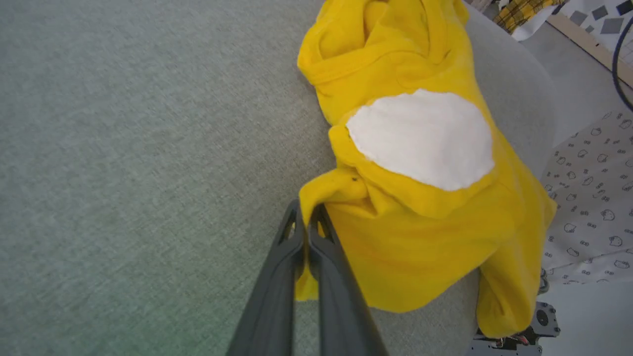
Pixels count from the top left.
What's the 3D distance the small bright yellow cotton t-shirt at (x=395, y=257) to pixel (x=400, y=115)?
7.0 centimeters
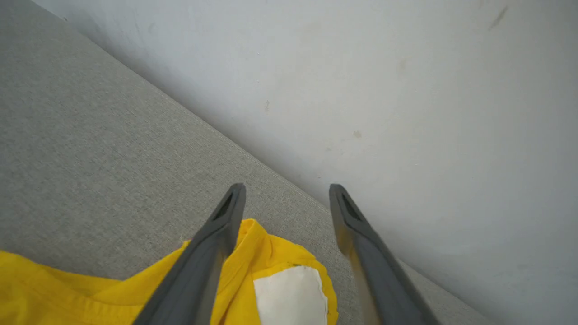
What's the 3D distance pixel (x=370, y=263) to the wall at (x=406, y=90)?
18.9 centimeters
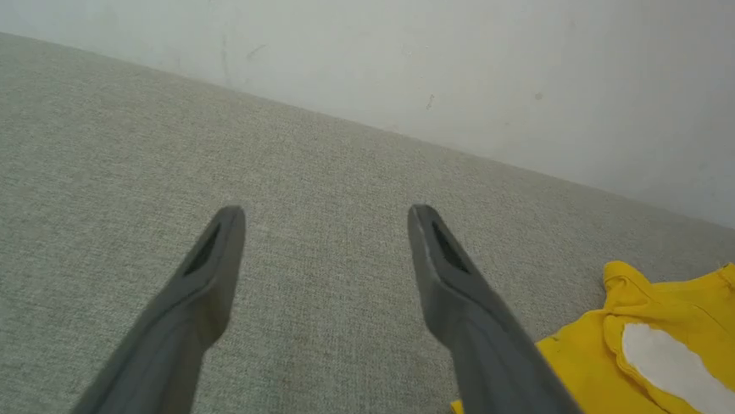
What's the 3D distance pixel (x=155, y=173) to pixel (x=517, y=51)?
42.7 centimeters
